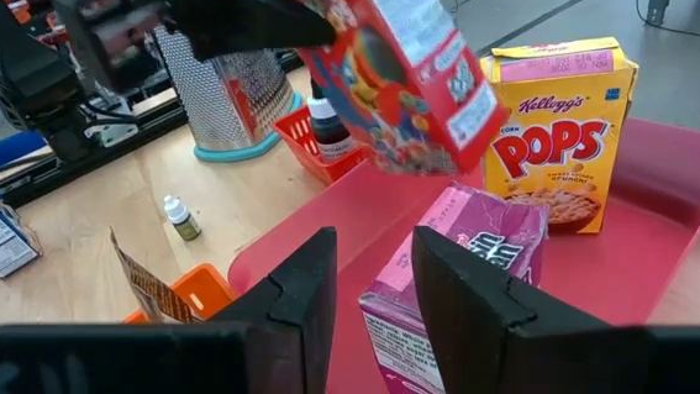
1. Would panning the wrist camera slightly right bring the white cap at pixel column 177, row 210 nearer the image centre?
No.
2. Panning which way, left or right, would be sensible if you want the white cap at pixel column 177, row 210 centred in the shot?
Left.
